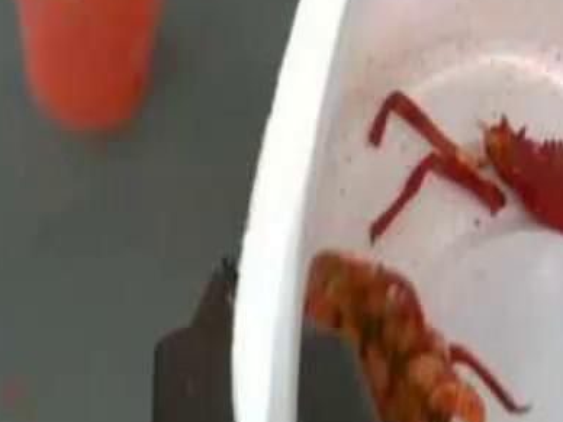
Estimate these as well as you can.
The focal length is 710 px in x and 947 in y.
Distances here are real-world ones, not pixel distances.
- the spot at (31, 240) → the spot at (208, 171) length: 3 in
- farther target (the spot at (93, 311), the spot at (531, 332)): the spot at (93, 311)
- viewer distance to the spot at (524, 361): 8 in
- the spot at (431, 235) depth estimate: 8 in
